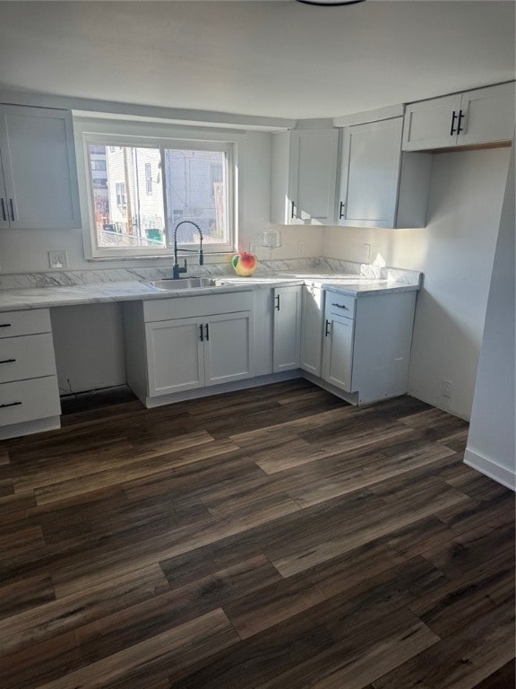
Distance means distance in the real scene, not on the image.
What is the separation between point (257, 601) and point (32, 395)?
79.9 inches

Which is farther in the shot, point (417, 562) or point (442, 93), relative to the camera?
point (442, 93)

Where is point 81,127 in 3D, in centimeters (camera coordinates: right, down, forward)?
(-128, -157, 350)

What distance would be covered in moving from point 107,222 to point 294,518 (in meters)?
2.66

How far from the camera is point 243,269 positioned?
13.4 ft

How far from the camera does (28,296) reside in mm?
3197

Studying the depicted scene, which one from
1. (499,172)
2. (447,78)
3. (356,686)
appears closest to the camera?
(356,686)

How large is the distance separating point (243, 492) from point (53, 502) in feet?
3.25

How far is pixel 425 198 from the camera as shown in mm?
3508

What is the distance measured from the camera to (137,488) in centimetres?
265

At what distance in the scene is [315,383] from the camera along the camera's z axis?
4160 mm

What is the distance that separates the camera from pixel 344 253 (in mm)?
4418

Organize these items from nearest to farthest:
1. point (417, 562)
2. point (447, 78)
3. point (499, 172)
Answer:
1. point (417, 562)
2. point (447, 78)
3. point (499, 172)

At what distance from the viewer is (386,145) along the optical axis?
11.3 feet

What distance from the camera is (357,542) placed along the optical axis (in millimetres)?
2234

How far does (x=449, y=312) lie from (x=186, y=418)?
205 cm

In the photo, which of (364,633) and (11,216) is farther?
(11,216)

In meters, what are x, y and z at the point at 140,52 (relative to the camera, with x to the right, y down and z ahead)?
(-0.53, -1.30, 2.15)

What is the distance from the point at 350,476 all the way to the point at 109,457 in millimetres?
1457

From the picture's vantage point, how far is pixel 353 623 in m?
1.80

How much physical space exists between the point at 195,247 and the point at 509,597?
10.8ft

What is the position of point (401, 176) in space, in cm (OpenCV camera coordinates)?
(101, -118, 339)

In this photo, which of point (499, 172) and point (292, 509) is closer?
point (292, 509)
